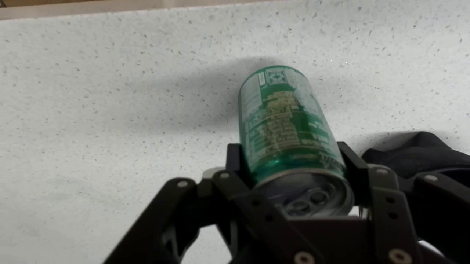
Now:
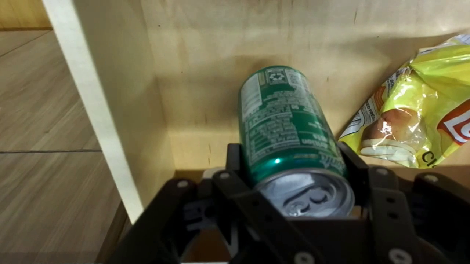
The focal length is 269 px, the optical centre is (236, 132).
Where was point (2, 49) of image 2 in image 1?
out of view
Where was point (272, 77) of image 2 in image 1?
moved
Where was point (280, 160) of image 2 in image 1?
moved
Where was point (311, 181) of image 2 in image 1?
moved
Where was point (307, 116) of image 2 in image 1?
moved
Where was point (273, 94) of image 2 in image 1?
moved
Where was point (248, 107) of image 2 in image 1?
moved
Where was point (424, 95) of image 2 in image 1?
out of view
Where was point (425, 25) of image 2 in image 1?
out of view
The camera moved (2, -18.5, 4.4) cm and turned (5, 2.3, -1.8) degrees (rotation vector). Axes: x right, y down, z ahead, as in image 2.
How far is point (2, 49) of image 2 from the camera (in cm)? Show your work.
In image 1: out of view, so can't triangulate
Depth ≈ 65.2 cm
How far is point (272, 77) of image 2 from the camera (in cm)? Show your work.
In image 1: it moved, so can't triangulate
Depth ≈ 17.4 cm
